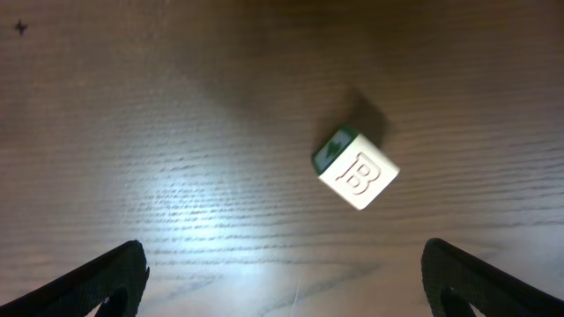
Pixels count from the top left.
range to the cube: 6 in
